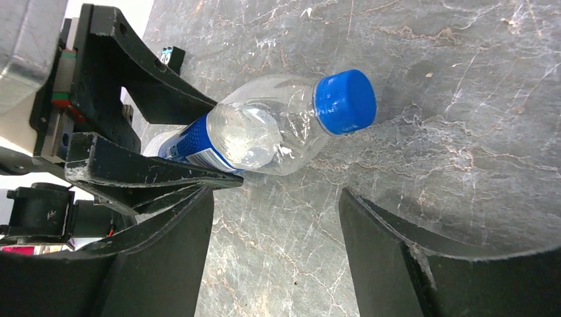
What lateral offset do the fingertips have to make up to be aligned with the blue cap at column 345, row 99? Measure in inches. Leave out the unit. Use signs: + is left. -1.2
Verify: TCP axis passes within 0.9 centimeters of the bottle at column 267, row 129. No
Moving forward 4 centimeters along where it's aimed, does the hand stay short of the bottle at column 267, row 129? No
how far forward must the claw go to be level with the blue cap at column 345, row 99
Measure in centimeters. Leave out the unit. 1.7
